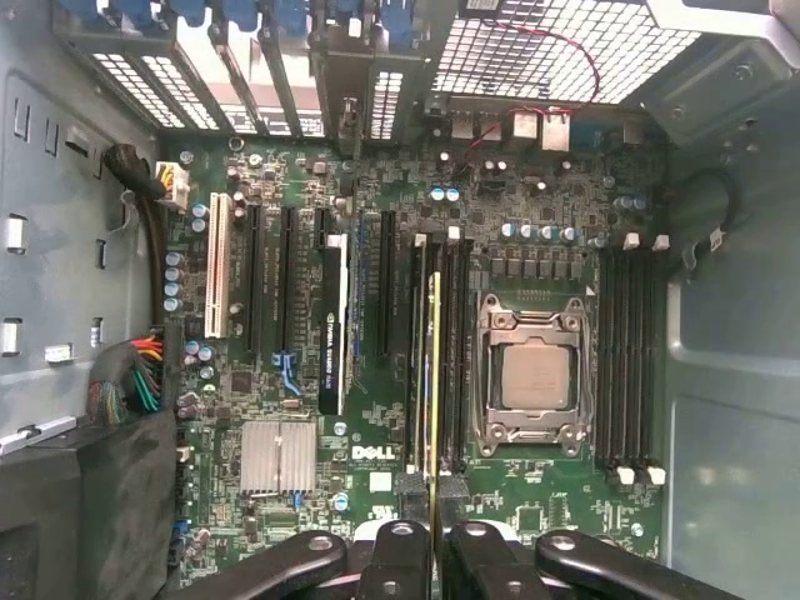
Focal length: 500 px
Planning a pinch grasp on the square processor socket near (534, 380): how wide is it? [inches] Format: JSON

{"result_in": 1.7}

